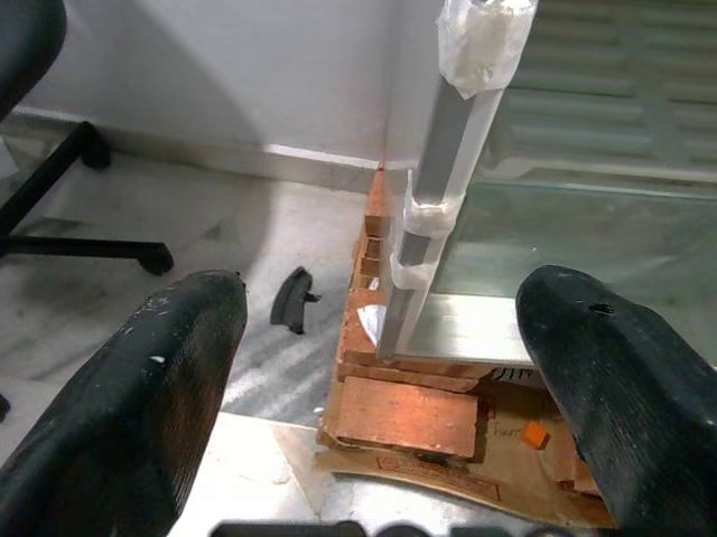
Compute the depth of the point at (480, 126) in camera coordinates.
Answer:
Approximately 221 mm.
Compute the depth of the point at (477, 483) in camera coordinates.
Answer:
Approximately 689 mm.
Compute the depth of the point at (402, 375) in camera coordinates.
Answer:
Approximately 687 mm.
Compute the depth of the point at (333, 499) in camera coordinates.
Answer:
Approximately 701 mm.
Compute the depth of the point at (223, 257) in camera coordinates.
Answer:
Approximately 885 mm.
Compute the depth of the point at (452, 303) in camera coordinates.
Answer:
Approximately 575 mm.
